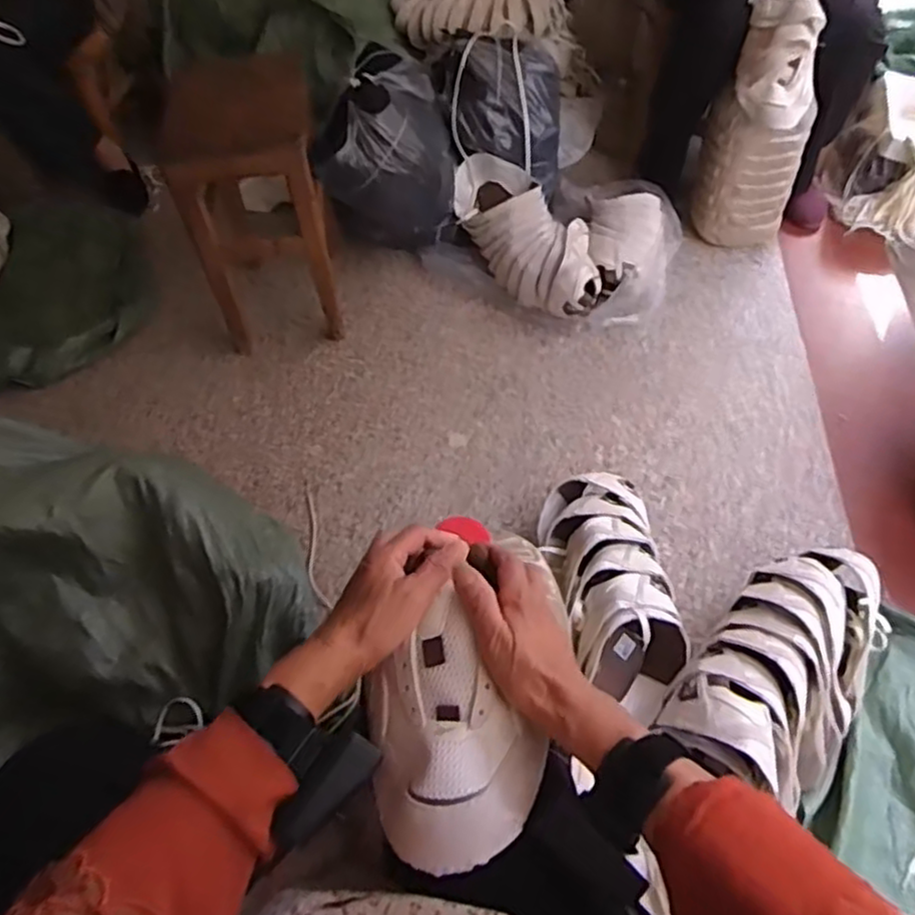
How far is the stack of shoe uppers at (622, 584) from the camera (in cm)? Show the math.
Opposite edges: (571, 477), (651, 722)
Real size ≈ 35.6 cm
Apparent size = √((651 - 571)² + (722 - 477)²) = 258 px
Focal length ≈ 680 px
Depth = focal length · real size / apparent size = 680 · 35.6 / 258 = 93.8 cm
